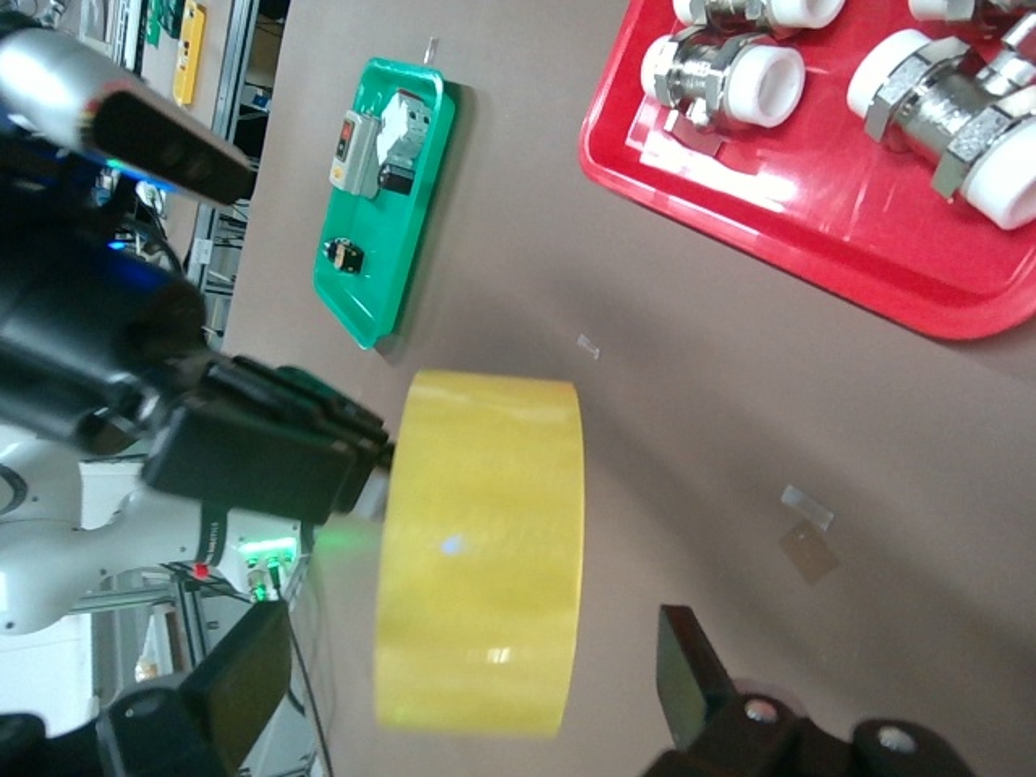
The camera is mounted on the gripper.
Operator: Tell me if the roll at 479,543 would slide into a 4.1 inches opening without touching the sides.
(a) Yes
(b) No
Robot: (a)
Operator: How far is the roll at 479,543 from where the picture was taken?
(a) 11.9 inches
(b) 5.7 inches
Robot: (b)
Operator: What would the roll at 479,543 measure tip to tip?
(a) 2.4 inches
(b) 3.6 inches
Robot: (b)
